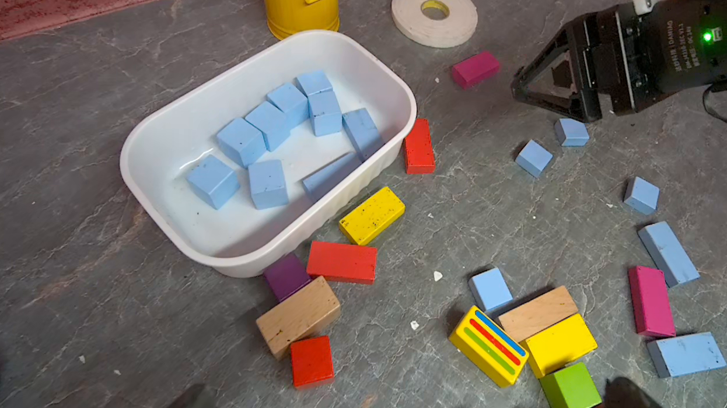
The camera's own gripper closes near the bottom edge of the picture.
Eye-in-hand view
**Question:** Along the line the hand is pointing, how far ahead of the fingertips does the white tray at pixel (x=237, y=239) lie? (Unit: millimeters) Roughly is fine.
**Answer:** 234 millimeters

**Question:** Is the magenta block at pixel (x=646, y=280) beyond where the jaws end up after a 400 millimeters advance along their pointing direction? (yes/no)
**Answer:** no

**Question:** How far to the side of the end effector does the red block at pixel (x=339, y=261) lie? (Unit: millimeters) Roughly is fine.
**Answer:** left: 64 millimeters

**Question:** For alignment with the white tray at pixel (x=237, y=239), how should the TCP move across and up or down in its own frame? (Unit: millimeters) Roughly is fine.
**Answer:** left: 158 millimeters; down: 123 millimeters

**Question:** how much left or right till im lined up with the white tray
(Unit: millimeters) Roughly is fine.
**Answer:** left: 158 millimeters

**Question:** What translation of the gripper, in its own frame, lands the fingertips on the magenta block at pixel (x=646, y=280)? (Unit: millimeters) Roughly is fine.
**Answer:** right: 229 millimeters; down: 169 millimeters; forward: 235 millimeters

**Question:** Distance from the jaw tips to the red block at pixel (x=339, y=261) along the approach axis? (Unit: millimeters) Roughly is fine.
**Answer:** 220 millimeters

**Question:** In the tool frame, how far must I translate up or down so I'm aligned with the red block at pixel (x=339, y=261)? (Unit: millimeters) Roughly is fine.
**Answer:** down: 134 millimeters

